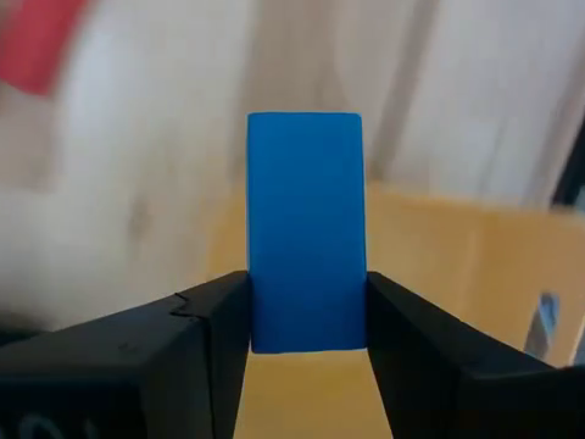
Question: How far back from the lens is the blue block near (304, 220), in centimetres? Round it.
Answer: That's 10 centimetres.

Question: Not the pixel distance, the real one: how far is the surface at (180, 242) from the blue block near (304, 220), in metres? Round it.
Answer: Looks like 0.15 metres.

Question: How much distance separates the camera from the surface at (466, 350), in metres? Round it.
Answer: 0.07 metres from the camera.

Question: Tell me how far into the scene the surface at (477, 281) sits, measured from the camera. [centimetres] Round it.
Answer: The camera is 26 centimetres from the surface at (477, 281).

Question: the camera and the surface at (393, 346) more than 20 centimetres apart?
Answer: No

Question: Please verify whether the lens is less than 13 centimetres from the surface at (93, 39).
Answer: No

